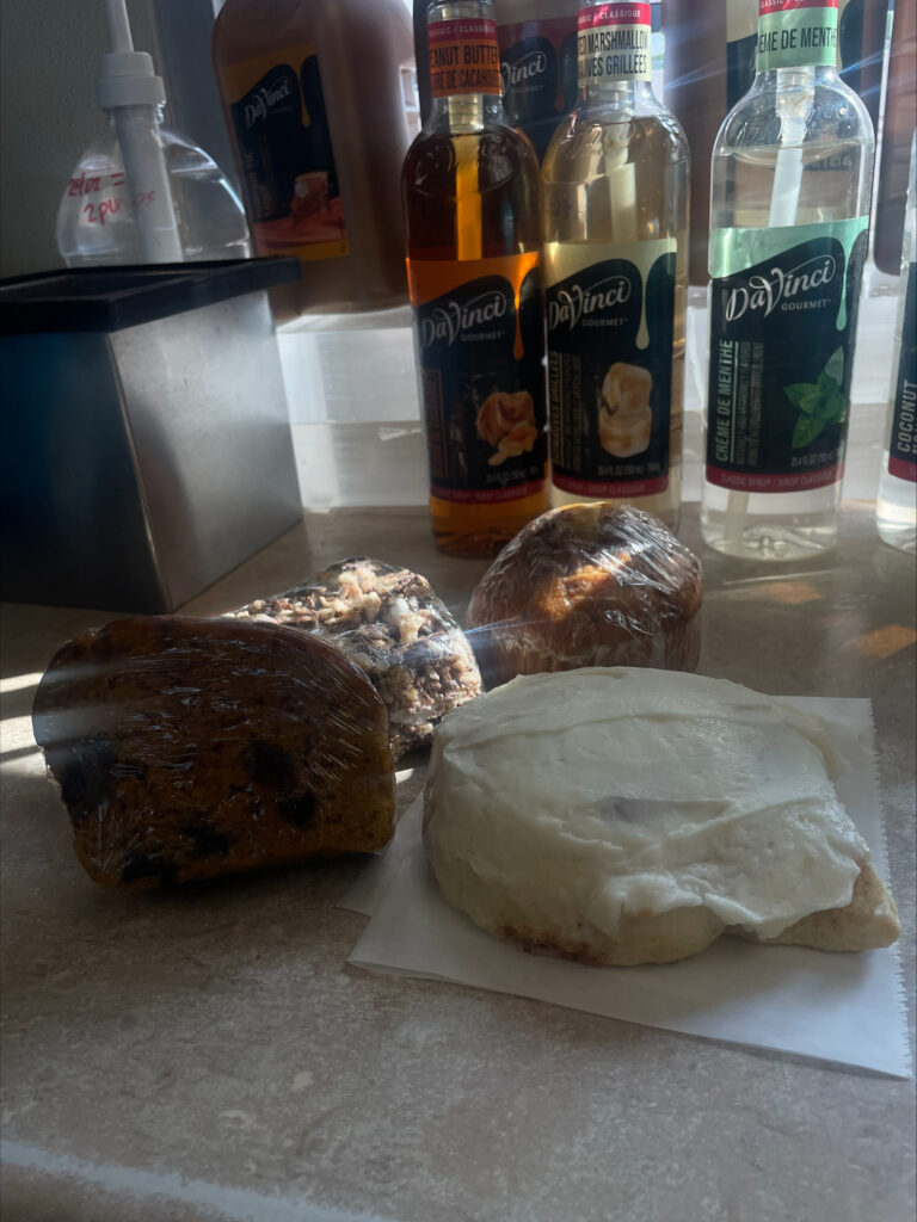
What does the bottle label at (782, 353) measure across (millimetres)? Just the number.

63

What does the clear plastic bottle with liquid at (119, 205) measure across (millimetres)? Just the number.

102

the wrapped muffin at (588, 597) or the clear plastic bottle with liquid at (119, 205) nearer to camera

wrapped muffin

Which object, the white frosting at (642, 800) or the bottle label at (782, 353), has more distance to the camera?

bottle label

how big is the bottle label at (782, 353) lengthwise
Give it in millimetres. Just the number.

119

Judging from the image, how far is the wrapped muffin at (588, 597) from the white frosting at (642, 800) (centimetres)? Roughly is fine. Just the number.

12

